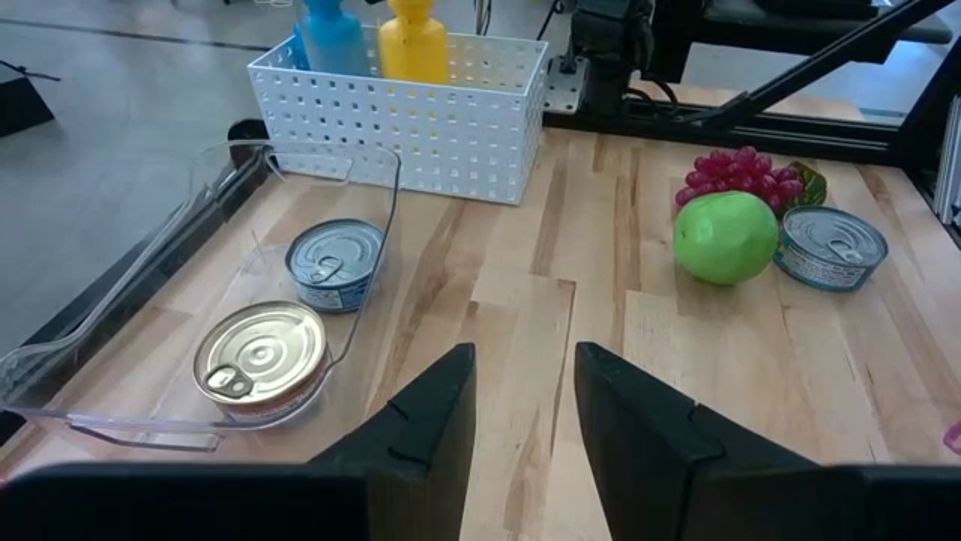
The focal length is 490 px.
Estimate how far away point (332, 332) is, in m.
0.393
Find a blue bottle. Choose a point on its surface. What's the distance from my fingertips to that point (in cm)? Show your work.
Where the fingertips would meet: at (529, 360), depth ≈ 11.0 cm
Blue bottle: at (334, 35), depth ≈ 50.2 cm
Forward = object depth - fingertip depth = 50.2 - 11.0 = 39.2 cm
Right of the fingertips ≈ -16.7 cm
Down from the fingertips ≈ -26.8 cm
Straight-line distance = √(forward² + right² + down²) = √(39.2² + (-16.7)² + (-26.8)²) = 50.3 cm
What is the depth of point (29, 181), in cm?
206.9
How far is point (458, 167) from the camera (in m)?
0.499
